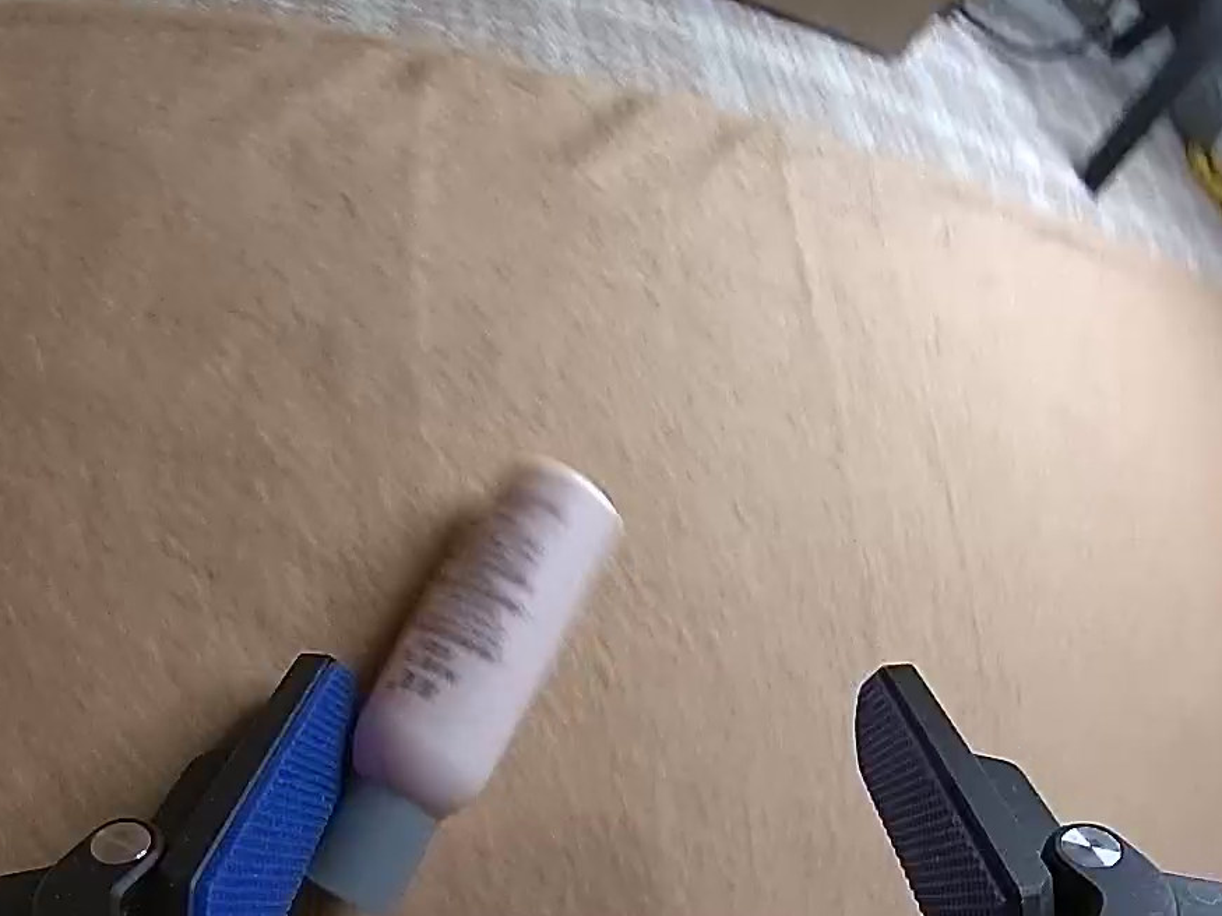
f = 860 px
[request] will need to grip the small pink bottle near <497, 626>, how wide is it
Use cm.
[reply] Roughly 2.0 cm
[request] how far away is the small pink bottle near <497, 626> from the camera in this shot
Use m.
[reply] Roughly 0.113 m
